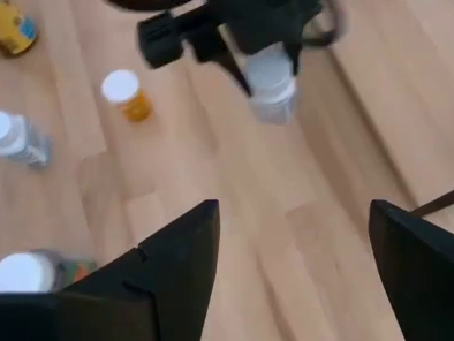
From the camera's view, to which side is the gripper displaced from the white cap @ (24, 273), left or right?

Right.

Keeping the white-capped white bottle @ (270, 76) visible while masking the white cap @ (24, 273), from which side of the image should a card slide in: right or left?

Left.

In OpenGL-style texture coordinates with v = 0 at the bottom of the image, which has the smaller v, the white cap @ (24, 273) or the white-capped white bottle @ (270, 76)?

The white cap.

